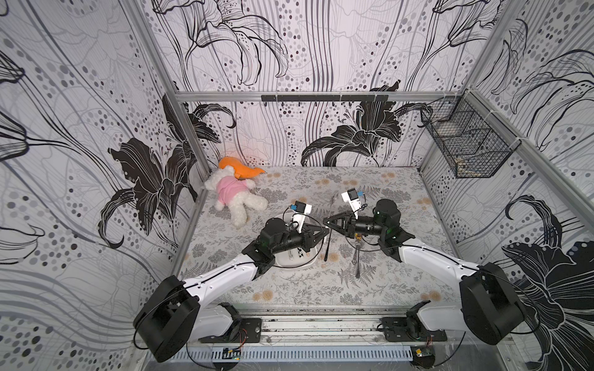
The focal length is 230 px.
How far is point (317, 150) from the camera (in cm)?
119.3
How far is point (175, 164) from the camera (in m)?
0.99
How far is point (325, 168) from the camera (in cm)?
124.5
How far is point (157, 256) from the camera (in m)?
0.86
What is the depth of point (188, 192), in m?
1.09
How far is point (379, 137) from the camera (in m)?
1.13
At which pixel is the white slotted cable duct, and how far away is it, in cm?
(373, 353), 71.4 cm
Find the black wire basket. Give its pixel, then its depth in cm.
(468, 136), 90.8 cm
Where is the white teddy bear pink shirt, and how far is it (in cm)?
(234, 192), 103.0 cm
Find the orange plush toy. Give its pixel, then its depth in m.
(242, 172), 1.160 m
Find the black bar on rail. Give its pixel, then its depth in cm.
(269, 98), 93.7 cm
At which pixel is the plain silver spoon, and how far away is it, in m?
(358, 245), 0.949 m
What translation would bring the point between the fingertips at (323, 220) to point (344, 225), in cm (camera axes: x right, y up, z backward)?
6.3, -0.9, 3.9
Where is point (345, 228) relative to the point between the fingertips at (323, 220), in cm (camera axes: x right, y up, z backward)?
6.5, -1.8, 3.8
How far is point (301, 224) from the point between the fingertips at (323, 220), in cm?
9.1
